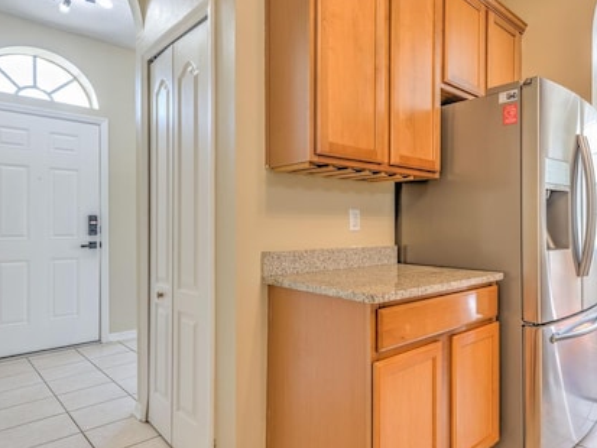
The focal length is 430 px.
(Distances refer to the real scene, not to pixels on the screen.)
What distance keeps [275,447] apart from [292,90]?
1.54m

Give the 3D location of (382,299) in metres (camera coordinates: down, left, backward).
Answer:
(0.26, -0.29, -1.45)

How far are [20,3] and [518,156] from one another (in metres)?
3.98

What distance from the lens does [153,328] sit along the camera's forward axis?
2.58m

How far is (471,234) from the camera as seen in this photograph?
7.06ft

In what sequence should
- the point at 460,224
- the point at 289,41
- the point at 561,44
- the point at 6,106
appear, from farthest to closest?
the point at 6,106 → the point at 561,44 → the point at 460,224 → the point at 289,41

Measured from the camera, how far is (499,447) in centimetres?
202

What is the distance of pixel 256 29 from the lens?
1913 millimetres

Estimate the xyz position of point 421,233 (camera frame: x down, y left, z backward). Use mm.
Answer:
(55, -707, -2392)

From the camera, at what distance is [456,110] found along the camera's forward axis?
224 cm

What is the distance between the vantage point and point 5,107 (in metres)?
3.91

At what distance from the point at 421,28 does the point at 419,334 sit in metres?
1.53

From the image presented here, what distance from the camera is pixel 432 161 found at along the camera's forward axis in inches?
85.9

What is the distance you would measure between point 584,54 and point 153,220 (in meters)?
2.84

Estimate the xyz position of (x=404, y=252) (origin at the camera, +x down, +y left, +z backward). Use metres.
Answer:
(0.17, -0.63, -2.49)

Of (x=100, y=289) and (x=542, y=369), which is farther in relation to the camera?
(x=100, y=289)

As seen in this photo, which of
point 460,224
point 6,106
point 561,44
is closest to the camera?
point 460,224

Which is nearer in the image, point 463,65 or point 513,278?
point 513,278

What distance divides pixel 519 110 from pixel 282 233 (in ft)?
4.14

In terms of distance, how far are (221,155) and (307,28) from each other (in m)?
0.64

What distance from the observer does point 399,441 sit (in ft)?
5.12

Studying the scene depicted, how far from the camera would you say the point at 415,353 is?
63.4 inches

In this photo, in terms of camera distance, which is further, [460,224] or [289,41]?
[460,224]
